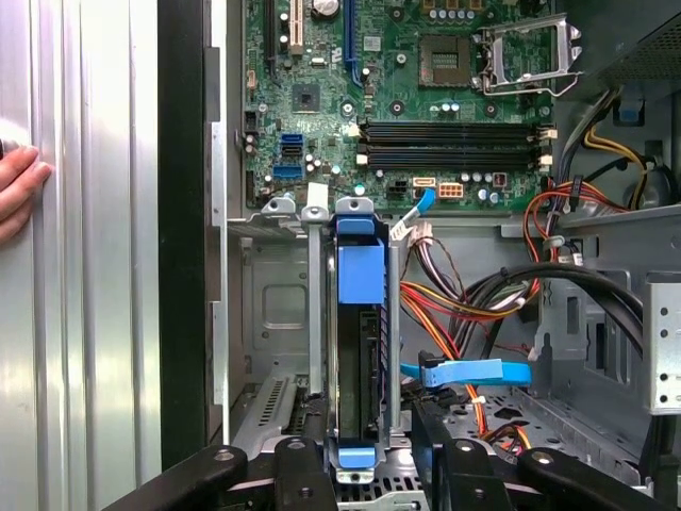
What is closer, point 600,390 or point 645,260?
point 645,260

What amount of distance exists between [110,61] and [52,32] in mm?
51

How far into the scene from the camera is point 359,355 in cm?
19.4

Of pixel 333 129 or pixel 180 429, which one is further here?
pixel 333 129

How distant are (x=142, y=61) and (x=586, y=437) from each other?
416 mm

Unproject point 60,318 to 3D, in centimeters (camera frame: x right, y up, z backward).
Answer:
(-22.9, -4.7, -34.0)

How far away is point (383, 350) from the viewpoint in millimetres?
200

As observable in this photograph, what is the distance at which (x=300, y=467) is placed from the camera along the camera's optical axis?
0.318ft

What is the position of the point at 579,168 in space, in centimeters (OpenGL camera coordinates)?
(19.7, 7.6, -34.3)

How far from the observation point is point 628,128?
0.34 metres

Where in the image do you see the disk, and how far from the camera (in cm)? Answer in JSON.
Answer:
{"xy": [356, 352], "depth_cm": 19.4}

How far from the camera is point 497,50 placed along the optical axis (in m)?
0.33

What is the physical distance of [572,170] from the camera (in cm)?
34.3

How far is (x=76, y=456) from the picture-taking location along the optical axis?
0.34 metres

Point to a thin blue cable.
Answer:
(468,373)

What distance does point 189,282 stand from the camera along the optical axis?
0.17 meters

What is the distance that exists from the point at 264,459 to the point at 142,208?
0.29 m

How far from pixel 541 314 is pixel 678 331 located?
0.10m

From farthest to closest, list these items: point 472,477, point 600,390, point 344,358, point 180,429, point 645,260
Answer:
point 600,390 → point 645,260 → point 344,358 → point 180,429 → point 472,477
